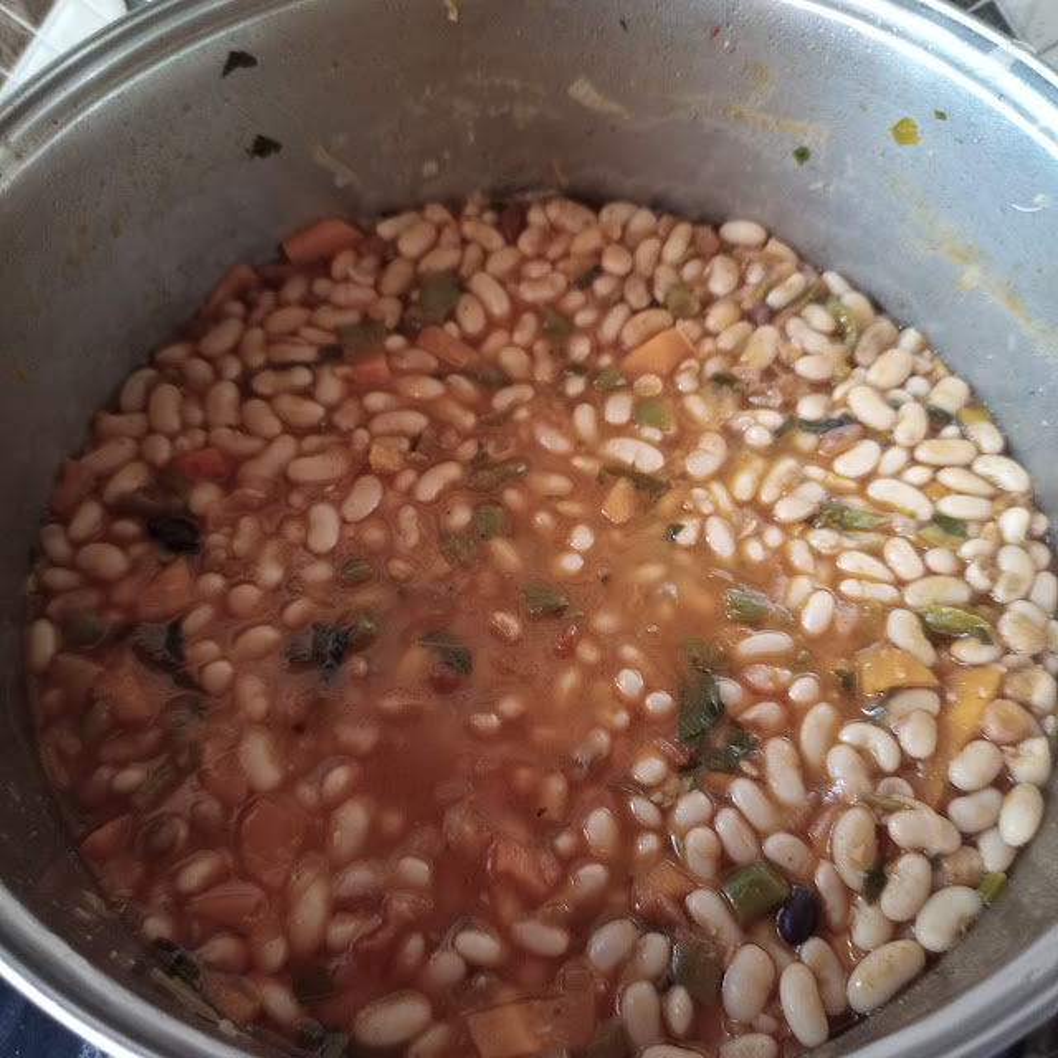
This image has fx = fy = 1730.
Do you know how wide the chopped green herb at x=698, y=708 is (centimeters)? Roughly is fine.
Looks like 1 centimeter.
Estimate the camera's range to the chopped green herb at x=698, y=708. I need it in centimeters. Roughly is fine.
37 centimeters, roughly.
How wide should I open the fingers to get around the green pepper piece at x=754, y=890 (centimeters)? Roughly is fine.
Somewhere near 1 centimeter.
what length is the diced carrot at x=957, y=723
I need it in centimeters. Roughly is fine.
About 3 centimeters.
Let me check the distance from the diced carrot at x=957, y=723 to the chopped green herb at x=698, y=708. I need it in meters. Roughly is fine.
It comes to 0.06 meters.
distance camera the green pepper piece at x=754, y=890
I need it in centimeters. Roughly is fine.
That's 35 centimeters.
